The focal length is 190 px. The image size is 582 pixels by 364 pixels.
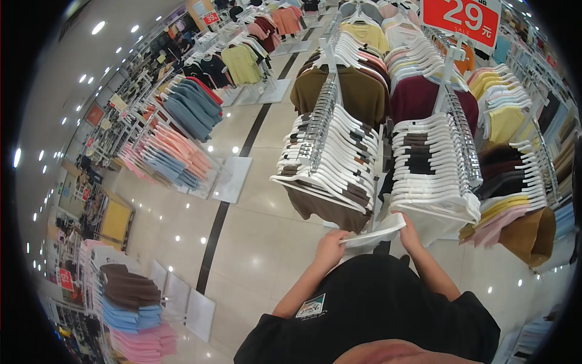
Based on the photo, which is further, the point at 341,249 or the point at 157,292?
the point at 157,292

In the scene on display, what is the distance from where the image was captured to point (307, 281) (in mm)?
451

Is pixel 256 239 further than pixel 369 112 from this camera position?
Yes

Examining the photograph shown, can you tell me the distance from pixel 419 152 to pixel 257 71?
2.23 m

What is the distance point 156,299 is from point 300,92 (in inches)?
75.06

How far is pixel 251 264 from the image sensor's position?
1743mm

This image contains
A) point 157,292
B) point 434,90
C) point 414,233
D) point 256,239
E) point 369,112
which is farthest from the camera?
point 256,239

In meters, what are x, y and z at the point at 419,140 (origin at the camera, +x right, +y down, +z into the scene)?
(0.429, -0.159, 0.575)

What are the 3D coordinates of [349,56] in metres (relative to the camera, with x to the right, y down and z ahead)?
(0.191, -0.514, 0.613)

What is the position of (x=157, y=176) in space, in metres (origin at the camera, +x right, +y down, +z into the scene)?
(-1.510, -0.072, 1.526)

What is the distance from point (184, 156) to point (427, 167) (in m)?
1.61

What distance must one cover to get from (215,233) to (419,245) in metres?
2.22

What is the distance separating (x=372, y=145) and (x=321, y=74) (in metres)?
0.35

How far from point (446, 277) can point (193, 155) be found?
5.886 ft

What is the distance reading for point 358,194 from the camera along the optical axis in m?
0.59

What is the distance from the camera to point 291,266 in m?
1.64

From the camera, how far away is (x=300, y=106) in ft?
2.78

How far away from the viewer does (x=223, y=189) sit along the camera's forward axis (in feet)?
7.52

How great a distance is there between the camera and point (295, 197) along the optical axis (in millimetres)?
854

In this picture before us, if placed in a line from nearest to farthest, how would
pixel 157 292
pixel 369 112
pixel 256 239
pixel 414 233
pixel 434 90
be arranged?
1. pixel 414 233
2. pixel 434 90
3. pixel 369 112
4. pixel 157 292
5. pixel 256 239

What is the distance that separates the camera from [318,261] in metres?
0.48

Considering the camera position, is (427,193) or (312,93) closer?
(427,193)

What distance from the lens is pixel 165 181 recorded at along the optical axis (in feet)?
5.37
